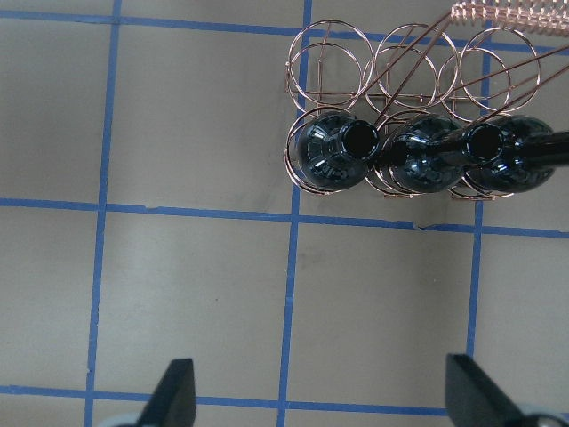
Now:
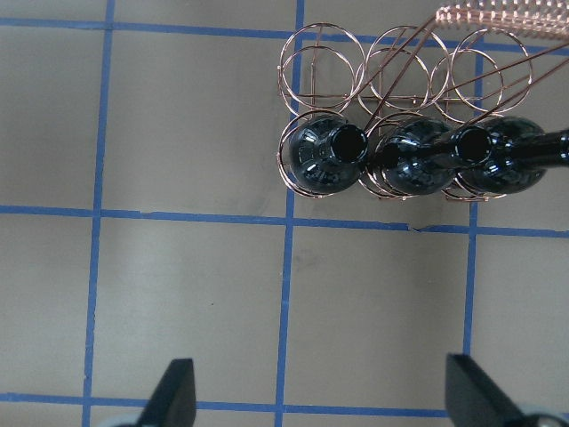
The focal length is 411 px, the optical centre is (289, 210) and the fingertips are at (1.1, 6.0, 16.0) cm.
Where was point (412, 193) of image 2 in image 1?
[419, 191]
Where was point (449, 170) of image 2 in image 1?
[458, 168]
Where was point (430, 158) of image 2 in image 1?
[439, 156]
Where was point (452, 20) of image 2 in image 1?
[467, 16]
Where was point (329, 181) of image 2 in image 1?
[337, 178]
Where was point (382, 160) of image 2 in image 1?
[390, 158]
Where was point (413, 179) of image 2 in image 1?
[421, 176]
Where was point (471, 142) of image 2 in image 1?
[483, 140]
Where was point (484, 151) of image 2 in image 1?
[496, 149]
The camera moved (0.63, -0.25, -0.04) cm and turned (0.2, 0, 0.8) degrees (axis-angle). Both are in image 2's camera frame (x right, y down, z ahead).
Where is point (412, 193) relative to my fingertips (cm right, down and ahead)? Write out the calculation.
Match in image 1: (419, 191)
Lens distortion: small
Without the rotation = (419, 191) rotated by (-0.2, 0, -0.8) degrees = (419, 191)
Shift in x = 419 - 412 = 7 px, too small to triangulate
Estimated depth ≈ 37.7 cm
Right of the camera = (x - centre x) * depth / focal length = (412 - 289) * 37.7 / 411 = 11.3 cm
Down from the camera = (y - centre y) * depth / focal length = (193 - 210) * 37.7 / 411 = -1.6 cm
Offset = (right, down, depth) - fingertips = (11.3, -1.6, 37.7) - (1.1, 6.0, 16.0) = (10.2, -7.6, 21.7) cm
Would closing now pinch that exact spot? no
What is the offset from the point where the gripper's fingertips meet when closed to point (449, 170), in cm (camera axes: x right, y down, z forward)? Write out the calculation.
Match in image 1: (458, 168)
Lens distortion: small
Without the rotation = (458, 168) rotated by (-0.2, 0, -0.8) degrees = (457, 167)
Shift in x = 457 - 449 = 8 px, too small to triangulate
Estimated depth ≈ 34.7 cm
Right of the camera = (x - centre x) * depth / focal length = (449 - 289) * 34.7 / 411 = 13.5 cm
Down from the camera = (y - centre y) * depth / focal length = (170 - 210) * 34.7 / 411 = -3.4 cm
Offset = (right, down, depth) - fingertips = (13.5, -3.4, 34.7) - (1.1, 6.0, 16.0) = (12.4, -9.4, 18.7) cm
Would closing now pinch that exact spot? no
